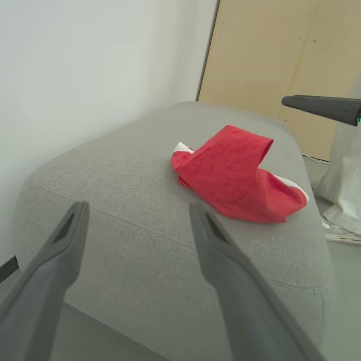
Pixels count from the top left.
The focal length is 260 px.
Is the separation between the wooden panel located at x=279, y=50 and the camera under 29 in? no
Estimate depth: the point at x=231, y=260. 3.2 in
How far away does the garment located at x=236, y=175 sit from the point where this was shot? 14.4 in
